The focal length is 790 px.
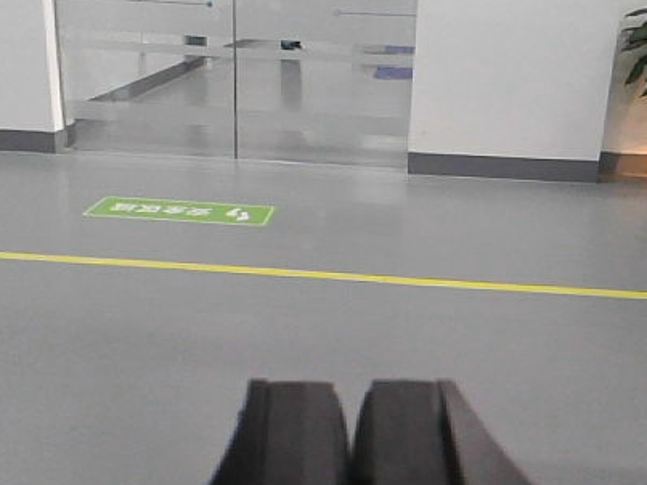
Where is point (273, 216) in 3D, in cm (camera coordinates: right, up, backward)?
(-19.9, 10.6, -322.5)

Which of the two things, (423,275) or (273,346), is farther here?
(423,275)

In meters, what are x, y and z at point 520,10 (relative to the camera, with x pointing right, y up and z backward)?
(0.914, 1.073, -3.643)

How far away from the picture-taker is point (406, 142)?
393.4 cm

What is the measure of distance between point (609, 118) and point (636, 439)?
2434 millimetres

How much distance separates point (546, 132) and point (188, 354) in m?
2.357

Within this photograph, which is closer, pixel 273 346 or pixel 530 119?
pixel 273 346

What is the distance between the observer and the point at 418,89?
3.821 meters

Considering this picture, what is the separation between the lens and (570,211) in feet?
11.061

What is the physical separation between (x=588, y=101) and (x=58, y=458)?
2943 millimetres

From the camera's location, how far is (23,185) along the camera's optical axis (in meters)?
3.590

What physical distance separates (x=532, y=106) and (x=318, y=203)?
1185 mm

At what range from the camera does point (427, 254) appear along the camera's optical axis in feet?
9.319

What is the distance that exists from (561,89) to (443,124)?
571 mm

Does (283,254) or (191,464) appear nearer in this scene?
(191,464)

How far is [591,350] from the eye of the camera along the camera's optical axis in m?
2.161

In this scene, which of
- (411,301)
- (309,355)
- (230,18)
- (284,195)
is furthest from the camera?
(230,18)

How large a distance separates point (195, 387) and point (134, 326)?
40.4 cm

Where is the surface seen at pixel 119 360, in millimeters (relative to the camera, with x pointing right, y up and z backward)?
(-519, -302, -2072)

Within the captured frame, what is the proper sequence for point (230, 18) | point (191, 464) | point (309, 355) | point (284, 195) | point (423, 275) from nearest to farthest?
1. point (191, 464)
2. point (309, 355)
3. point (423, 275)
4. point (284, 195)
5. point (230, 18)

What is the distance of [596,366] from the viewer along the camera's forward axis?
2.073m

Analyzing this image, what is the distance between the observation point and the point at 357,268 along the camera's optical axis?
2696 millimetres

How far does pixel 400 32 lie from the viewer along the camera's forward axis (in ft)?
12.392
